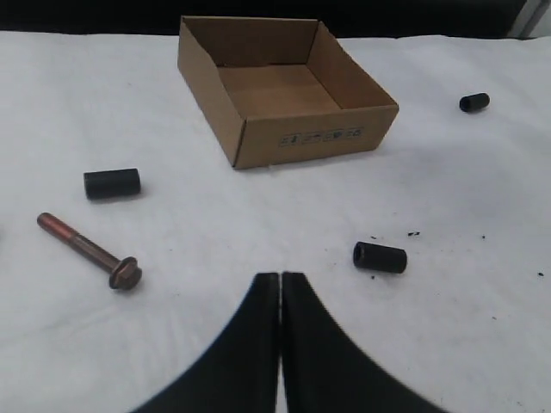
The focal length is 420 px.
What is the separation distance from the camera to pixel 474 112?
1.640ft

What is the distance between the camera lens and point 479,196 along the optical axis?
388 millimetres

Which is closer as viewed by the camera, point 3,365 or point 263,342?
point 263,342

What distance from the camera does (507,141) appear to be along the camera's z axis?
47.2cm

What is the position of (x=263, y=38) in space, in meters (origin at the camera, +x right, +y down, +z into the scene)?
(-0.012, -0.149, 0.422)

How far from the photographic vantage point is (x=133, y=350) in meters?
0.22

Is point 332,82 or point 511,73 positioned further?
point 511,73

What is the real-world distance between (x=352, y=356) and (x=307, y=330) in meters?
0.01

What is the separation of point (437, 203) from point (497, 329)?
4.45 inches

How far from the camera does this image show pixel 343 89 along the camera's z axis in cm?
43.0

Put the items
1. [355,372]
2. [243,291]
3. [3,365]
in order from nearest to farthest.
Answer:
[355,372], [3,365], [243,291]

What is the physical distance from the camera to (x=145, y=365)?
215mm

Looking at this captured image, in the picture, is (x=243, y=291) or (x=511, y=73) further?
(x=511, y=73)

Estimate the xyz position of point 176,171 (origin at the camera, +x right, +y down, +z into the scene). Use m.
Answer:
(-0.073, -0.012, 0.312)

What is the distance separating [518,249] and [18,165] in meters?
0.38

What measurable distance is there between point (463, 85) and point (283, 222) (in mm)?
364

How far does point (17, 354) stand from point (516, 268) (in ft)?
1.11

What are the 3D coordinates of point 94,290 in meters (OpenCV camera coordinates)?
(-0.100, 0.056, 0.235)

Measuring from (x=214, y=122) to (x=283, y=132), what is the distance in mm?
63

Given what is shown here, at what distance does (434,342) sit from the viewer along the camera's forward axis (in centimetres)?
26.9

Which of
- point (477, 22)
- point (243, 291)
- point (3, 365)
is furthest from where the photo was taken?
point (477, 22)

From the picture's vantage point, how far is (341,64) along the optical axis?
16.83 inches

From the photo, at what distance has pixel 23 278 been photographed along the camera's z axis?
0.23 metres
